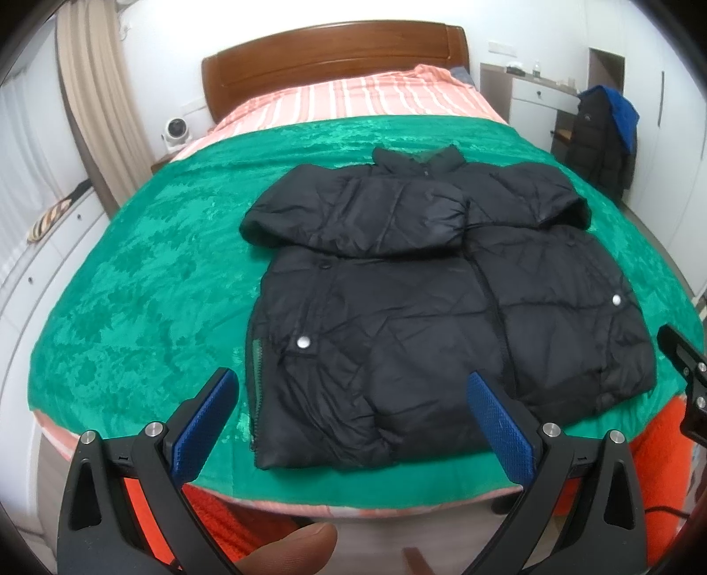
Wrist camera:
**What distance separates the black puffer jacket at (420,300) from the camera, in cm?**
approximately 27.1 cm

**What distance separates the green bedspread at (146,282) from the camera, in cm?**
approximately 41.5 cm

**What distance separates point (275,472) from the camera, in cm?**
approximately 22.2 cm

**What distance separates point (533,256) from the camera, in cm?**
approximately 28.7 cm

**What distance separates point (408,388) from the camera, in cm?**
approximately 21.3 cm

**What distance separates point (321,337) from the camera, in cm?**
approximately 27.2 cm

